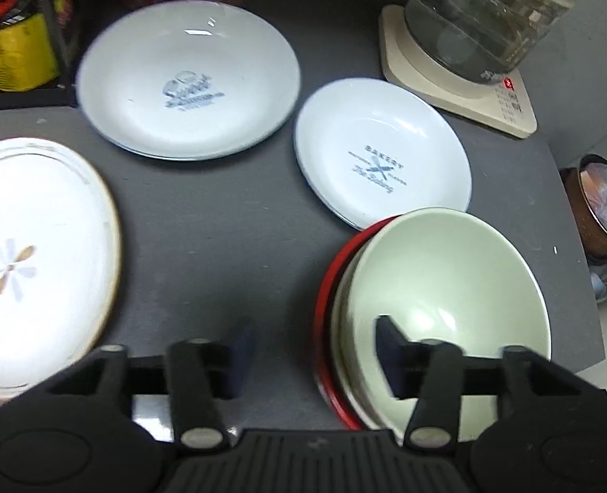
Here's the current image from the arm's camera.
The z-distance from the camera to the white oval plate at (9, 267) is 23.5 centimetres.
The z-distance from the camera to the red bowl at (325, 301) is 21.4 centimetres.
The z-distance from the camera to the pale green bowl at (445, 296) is 27.3 centimetres.
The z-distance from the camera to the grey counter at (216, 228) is 29.8 centimetres.
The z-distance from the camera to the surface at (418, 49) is 36.9 centimetres.
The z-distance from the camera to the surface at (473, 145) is 40.9 centimetres.
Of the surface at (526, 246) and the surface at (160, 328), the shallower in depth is the surface at (160, 328).
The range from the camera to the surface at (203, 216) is 29.9 centimetres.
